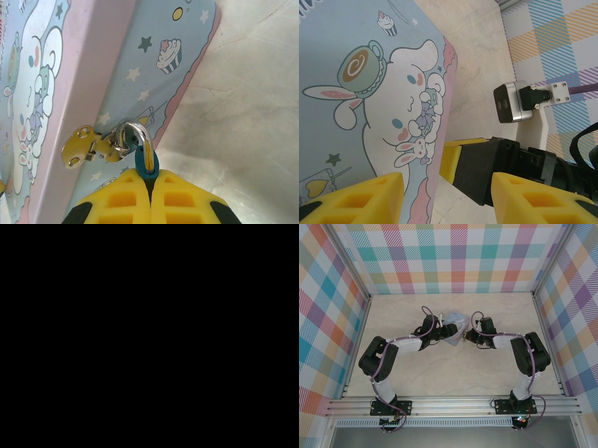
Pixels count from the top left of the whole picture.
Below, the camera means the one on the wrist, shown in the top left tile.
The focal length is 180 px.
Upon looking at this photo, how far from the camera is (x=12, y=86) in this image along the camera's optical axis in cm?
12.2

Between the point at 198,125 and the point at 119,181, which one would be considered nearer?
the point at 119,181

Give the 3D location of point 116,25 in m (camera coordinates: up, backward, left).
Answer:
(0.029, -0.061, 0.011)

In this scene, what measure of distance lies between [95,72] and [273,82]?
0.264 ft

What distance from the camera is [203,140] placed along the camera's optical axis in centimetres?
10.9

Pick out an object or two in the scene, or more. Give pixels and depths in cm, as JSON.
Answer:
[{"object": "yellow hasp", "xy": [87, 149], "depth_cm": 8.2}, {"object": "light-blue cartoon tin", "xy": [154, 70], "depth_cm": 8.6}, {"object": "tiny teal padlock", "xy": [147, 166], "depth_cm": 8.4}]

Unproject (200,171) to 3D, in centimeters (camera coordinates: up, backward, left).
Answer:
(-3.6, -11.0, -3.2)

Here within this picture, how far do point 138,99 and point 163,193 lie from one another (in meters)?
0.044

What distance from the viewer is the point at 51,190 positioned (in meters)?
0.083

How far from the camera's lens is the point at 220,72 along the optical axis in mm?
103

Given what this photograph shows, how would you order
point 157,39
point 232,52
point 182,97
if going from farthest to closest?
1. point 182,97
2. point 232,52
3. point 157,39

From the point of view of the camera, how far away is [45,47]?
3.06 inches

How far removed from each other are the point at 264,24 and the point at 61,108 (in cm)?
10.0

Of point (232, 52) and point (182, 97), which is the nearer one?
point (232, 52)

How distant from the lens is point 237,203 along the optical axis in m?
0.096

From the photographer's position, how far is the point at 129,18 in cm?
6.3

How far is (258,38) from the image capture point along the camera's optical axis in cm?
9.0
